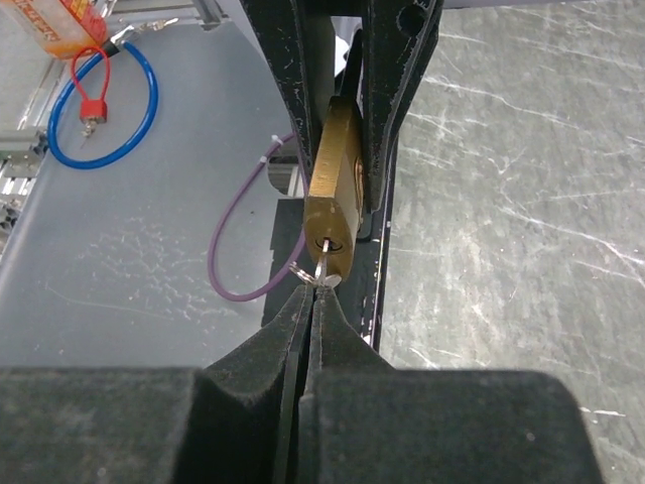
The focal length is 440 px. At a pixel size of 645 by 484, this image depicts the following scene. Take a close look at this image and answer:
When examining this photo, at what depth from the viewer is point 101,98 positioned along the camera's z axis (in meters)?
0.64

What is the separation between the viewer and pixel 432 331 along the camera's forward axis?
43.4 cm

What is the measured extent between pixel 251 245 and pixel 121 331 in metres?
0.18

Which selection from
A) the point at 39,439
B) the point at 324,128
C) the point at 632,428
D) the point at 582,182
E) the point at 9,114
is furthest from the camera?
the point at 9,114

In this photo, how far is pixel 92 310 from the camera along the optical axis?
52.4 centimetres

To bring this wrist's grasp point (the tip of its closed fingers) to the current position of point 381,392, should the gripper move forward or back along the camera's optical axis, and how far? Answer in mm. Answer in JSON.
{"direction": "back", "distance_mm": 117}

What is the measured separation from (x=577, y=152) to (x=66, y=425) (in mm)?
547

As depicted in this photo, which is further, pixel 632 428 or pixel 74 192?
pixel 74 192

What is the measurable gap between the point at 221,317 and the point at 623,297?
1.334ft

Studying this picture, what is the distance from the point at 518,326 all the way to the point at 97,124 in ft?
2.03

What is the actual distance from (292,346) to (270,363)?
0.01 m

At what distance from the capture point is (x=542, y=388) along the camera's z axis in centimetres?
3.2

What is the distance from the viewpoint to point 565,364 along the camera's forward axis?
0.40m

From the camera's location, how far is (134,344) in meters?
0.49

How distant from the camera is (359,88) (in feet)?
0.54

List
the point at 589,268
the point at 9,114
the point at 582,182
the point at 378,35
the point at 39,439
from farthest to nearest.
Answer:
the point at 9,114, the point at 582,182, the point at 589,268, the point at 378,35, the point at 39,439

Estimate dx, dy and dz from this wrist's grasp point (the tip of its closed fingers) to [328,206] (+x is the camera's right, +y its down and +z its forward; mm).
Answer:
(4, -29, -17)

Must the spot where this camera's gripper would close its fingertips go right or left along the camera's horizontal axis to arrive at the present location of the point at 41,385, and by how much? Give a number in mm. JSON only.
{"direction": "left", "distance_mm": 19}

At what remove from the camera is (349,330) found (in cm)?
10.2

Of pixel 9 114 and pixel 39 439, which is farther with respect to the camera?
pixel 9 114

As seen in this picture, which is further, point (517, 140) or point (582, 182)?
point (517, 140)

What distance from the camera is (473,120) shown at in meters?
0.52

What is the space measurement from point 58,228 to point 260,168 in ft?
0.94

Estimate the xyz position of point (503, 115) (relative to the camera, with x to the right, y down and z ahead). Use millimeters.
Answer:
(215, -150, 512)

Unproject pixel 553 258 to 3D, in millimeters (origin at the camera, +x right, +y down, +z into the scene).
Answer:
(234, 17, 436)

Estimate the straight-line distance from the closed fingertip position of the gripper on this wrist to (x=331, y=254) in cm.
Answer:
1.5

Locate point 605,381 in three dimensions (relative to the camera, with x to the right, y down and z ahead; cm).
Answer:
(25.4, 12.5, 38.4)
